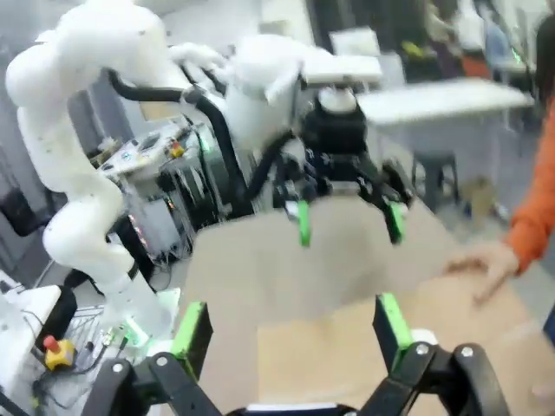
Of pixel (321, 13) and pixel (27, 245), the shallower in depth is pixel (27, 245).
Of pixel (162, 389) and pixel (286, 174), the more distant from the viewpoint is pixel (286, 174).
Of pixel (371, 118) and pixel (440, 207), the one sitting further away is pixel (440, 207).
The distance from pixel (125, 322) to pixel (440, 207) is 2.23m.
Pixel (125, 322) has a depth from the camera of 0.66m.
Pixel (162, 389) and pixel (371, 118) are 1.45m apart.
